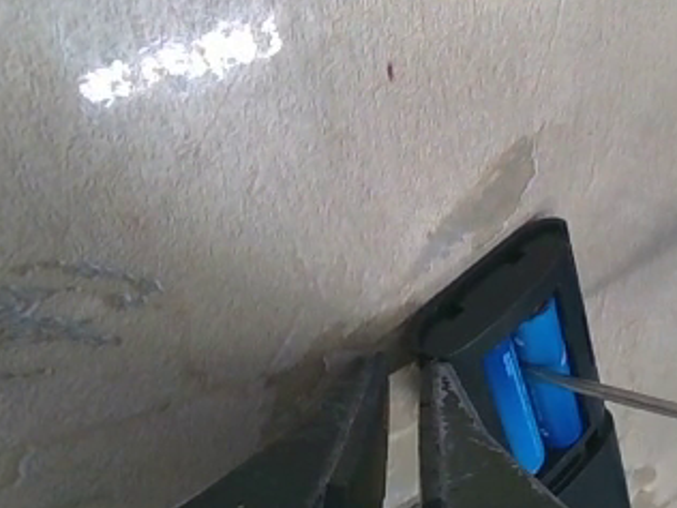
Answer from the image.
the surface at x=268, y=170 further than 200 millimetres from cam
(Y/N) N
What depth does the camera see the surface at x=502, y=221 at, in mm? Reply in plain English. Its depth is about 155 millimetres.
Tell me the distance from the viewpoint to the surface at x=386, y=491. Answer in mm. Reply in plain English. I'd estimate 171 millimetres.
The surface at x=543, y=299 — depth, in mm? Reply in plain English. Roughly 158 millimetres from the viewpoint.
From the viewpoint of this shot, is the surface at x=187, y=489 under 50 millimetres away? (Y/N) N
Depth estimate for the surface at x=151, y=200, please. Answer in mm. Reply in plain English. 114 millimetres from the camera.
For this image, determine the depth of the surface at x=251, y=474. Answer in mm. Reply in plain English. Maybe 95 millimetres.
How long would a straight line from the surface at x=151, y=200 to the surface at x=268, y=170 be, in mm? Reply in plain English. 17 millimetres or so.
